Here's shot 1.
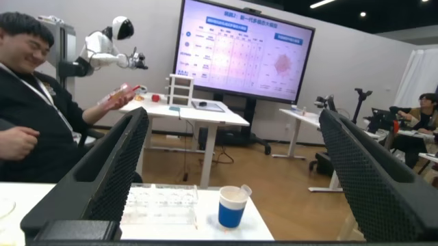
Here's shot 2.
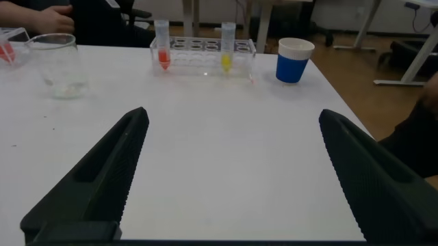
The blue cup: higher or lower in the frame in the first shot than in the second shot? lower
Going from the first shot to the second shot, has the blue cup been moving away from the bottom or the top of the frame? the bottom
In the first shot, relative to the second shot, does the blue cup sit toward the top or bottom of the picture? bottom
